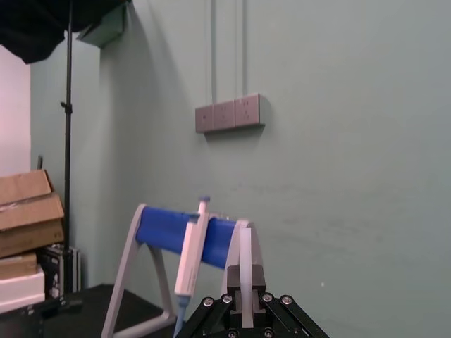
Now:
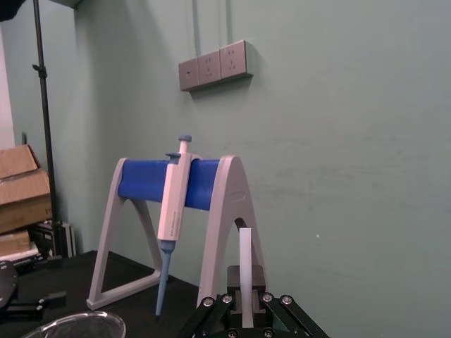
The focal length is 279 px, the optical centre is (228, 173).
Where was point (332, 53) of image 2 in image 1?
[340, 113]
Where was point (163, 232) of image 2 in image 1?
[180, 286]
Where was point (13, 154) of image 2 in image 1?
[30, 178]
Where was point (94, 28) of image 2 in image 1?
[118, 67]
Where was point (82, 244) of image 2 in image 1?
[87, 270]
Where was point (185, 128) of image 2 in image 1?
[198, 168]
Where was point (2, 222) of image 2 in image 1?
[12, 245]
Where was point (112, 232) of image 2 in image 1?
[128, 275]
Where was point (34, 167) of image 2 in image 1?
[48, 191]
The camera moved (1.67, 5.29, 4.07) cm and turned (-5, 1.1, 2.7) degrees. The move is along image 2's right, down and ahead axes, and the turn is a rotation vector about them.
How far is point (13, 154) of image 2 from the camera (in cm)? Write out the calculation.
Match in image 1: (30, 178)
Lens distortion: small
Corrected for the turn = (30, 178) rotated by (5, -1.1, -2.7) degrees = (22, 163)
Parallax in x = 22 − 13 = 9 px, too small to triangulate
Depth by eye ≈ 152.0 cm
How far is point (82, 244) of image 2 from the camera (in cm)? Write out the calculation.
Match in image 1: (87, 270)
Lens distortion: small
Corrected for the turn = (87, 270) rotated by (5, -1.1, -2.7) degrees = (88, 251)
Parallax in y = 251 − 244 = 7 px, too small to triangulate
Depth by eye ≈ 155.5 cm
